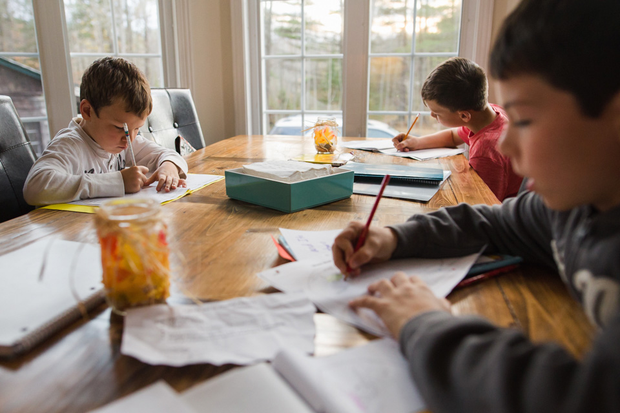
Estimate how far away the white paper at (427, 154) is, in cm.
179.6
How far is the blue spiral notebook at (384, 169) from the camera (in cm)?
125.4
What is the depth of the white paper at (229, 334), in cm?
48.7
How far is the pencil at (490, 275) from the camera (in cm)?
63.0
